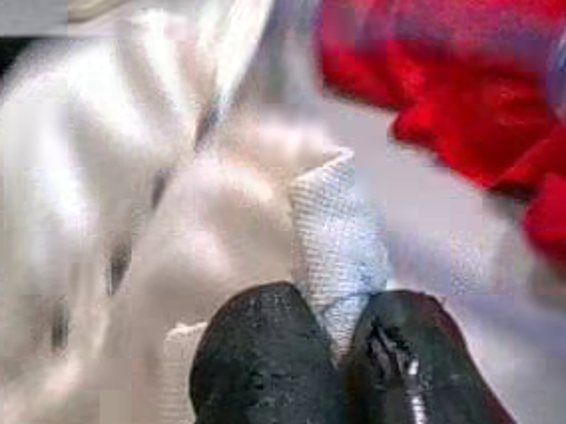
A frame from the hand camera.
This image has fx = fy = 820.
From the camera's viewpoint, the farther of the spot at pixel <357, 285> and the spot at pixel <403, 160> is the spot at pixel <403, 160>.
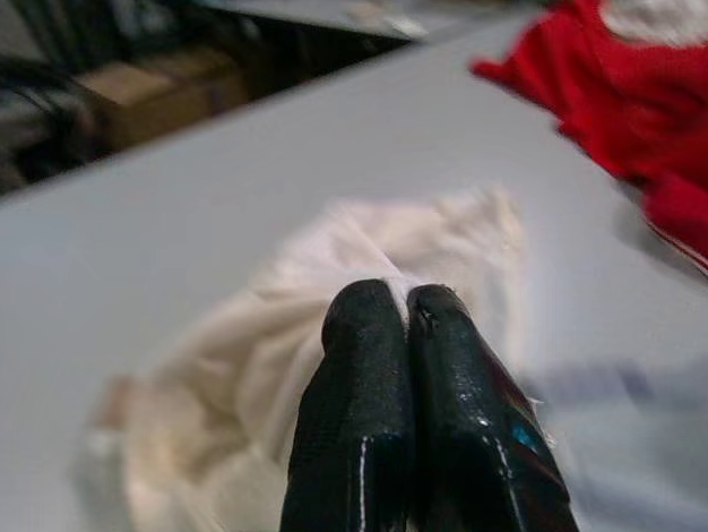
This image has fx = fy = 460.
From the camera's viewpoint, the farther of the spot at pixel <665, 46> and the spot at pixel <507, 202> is the spot at pixel <665, 46>.
